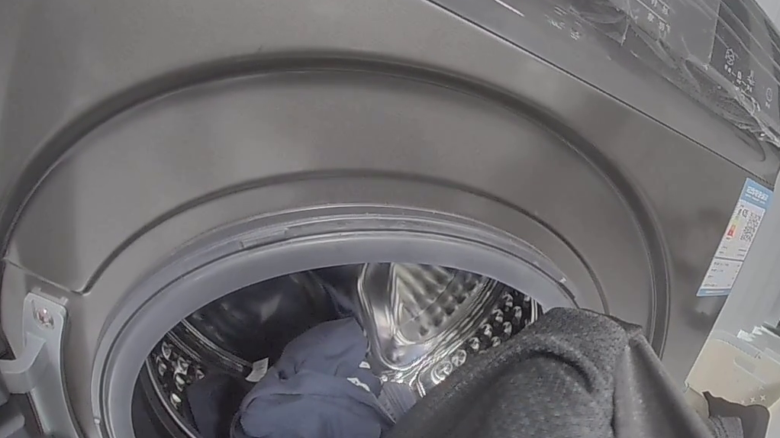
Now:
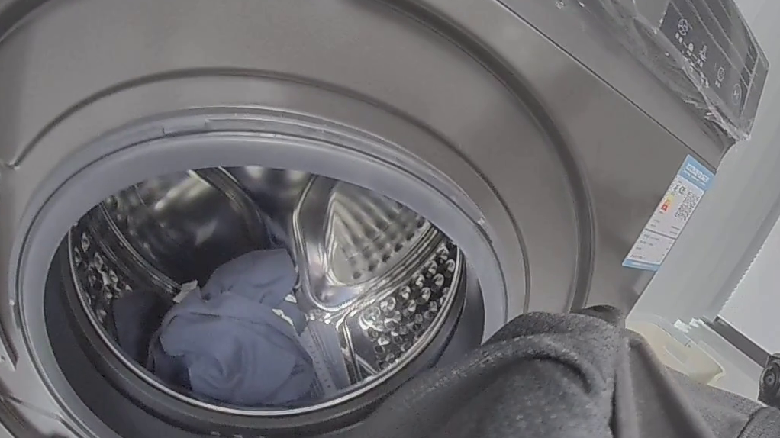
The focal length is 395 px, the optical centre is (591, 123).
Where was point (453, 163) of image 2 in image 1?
[530, 228]
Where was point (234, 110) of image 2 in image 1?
[312, 213]
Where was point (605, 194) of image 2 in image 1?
[675, 231]
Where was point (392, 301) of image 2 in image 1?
[463, 353]
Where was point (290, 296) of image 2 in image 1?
[363, 362]
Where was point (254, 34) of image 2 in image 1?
[321, 137]
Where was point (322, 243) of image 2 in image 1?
[387, 306]
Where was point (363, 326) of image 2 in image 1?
[437, 381]
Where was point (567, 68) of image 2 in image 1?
[629, 119]
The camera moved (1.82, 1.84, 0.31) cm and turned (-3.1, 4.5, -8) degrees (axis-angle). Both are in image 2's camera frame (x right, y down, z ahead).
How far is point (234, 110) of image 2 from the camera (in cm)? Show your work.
Same point in image 1: (312, 213)
Lens distortion: too large to triangulate
Estimated depth ~ 13.0 cm
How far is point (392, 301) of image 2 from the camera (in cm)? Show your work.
Same point in image 1: (463, 353)
Lens distortion: too large to triangulate
Estimated depth ~ 50.2 cm
